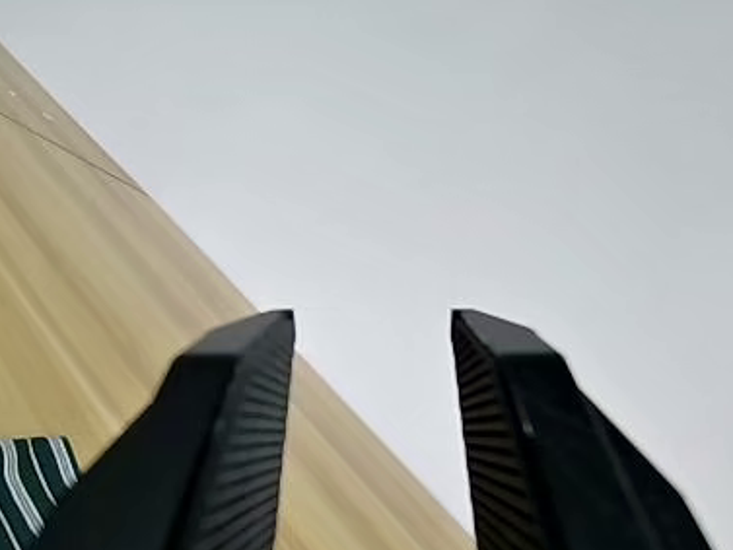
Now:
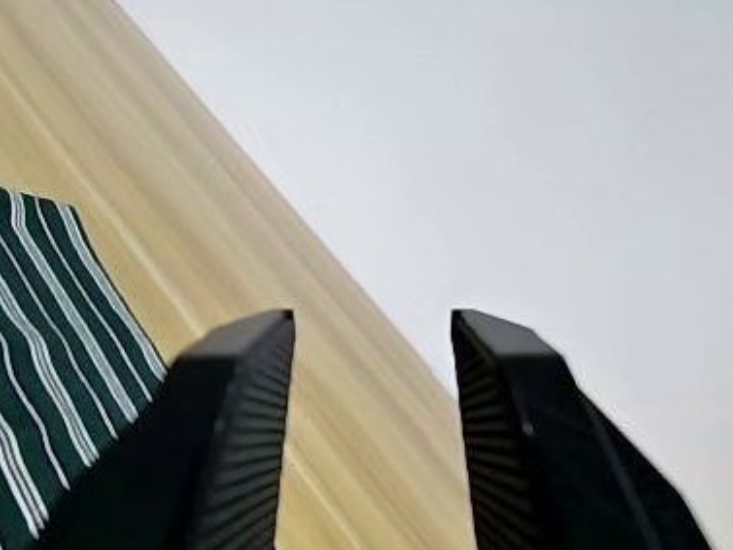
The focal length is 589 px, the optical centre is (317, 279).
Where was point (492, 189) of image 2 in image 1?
hidden
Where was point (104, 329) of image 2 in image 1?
out of view
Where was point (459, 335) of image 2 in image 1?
on the gripper
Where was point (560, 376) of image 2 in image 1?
on the gripper
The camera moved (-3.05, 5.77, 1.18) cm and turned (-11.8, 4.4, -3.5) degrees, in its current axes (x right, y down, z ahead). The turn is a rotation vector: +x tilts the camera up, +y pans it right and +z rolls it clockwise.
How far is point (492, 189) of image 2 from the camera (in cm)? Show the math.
Match in image 1: hidden, so can't triangulate
Depth ~ 62.6 cm
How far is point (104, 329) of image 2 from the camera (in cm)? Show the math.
Match in image 1: out of view, so can't triangulate
Depth ~ 30.2 cm
